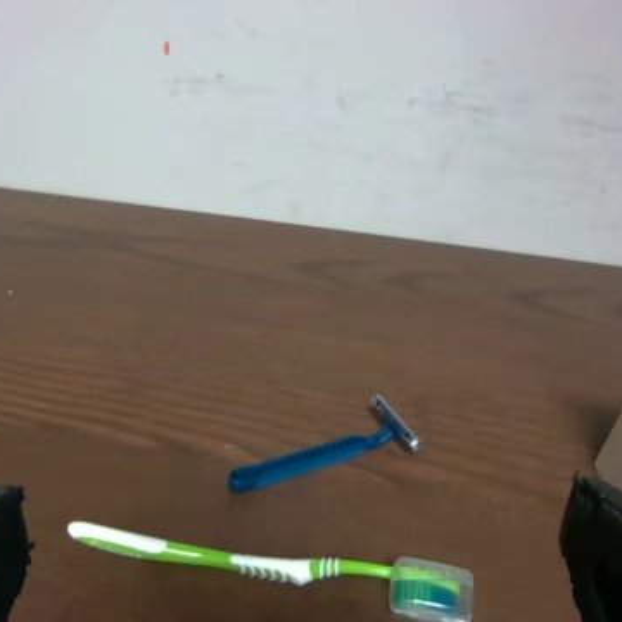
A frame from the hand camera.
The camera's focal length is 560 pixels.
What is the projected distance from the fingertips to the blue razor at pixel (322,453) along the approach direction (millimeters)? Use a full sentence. The forward offset of the blue razor at pixel (322,453) from the gripper's fingertips along the gripper's pointing direction is 186 mm.
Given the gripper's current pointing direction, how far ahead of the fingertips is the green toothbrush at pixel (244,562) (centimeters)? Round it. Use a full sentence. The approach-axis offset between the TCP and the green toothbrush at pixel (244,562) is 11 cm.
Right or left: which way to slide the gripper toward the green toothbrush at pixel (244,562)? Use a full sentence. In the photo, the green toothbrush at pixel (244,562) is found to the left of the gripper.
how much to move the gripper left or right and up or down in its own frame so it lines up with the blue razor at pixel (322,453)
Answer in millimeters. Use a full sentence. Aligning the claw with the blue razor at pixel (322,453) in the gripper frame takes 24 mm right and 145 mm down.
